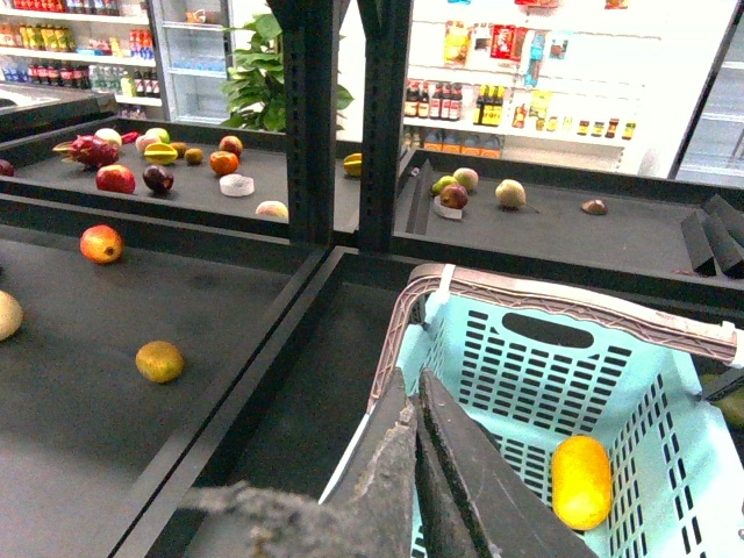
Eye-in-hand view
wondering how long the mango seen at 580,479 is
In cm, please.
10.9
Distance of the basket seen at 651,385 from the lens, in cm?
51.4
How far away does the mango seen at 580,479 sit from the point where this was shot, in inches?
20.1
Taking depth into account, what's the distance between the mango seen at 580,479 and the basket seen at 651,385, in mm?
131
